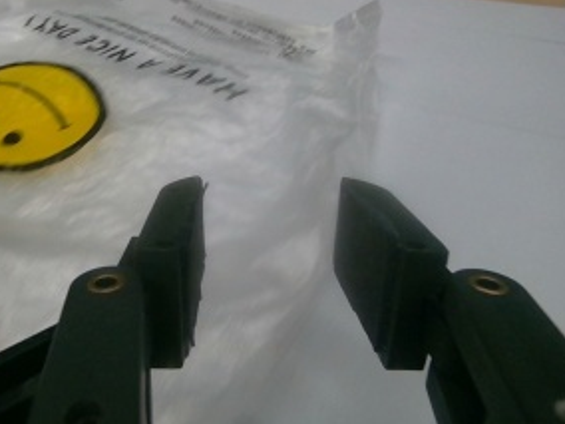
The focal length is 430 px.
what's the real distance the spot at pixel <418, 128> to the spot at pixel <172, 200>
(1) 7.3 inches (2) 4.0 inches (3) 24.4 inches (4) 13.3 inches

1

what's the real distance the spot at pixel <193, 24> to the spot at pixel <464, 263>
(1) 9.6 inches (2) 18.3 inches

1

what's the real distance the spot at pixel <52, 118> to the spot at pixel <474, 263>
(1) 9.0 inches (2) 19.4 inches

1

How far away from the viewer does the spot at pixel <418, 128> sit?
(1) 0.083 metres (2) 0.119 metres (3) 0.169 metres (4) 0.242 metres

4

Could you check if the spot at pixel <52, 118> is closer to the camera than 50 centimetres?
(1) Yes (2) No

1

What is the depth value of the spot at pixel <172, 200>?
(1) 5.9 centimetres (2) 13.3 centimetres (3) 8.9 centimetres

3

